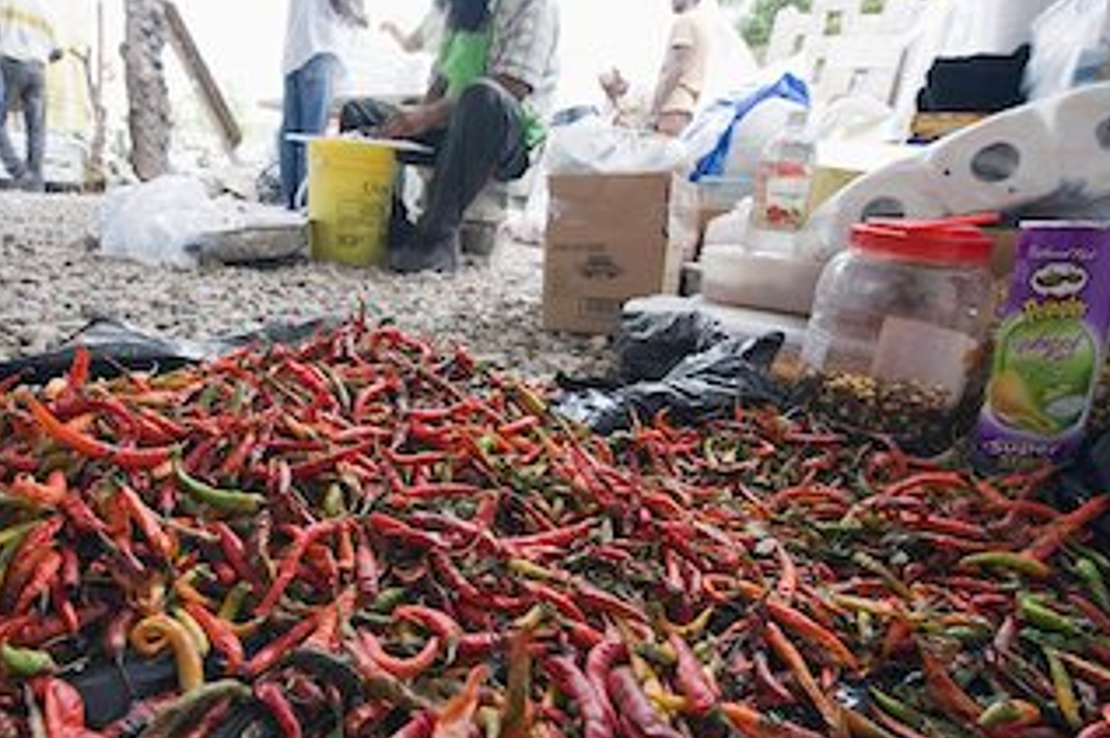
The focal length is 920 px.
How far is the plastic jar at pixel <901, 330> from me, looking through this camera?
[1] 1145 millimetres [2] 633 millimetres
1
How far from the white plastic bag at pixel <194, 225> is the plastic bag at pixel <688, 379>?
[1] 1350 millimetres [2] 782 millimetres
1
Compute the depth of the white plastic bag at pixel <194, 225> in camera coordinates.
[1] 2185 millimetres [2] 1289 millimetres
1
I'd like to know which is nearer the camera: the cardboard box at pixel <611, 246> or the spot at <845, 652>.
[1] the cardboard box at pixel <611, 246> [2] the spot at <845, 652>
2
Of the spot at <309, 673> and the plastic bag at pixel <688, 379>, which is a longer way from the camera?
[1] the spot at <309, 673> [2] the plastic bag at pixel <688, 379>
2
